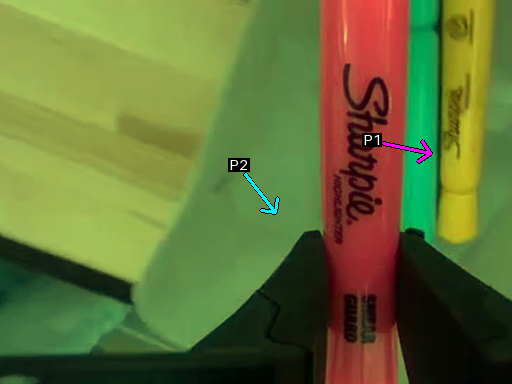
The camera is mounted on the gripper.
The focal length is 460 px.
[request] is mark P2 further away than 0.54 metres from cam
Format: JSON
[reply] {"value": false}
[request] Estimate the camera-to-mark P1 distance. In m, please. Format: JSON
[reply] {"value_m": 0.163}
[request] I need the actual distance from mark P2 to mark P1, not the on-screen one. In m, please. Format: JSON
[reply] {"value_m": 0.094}
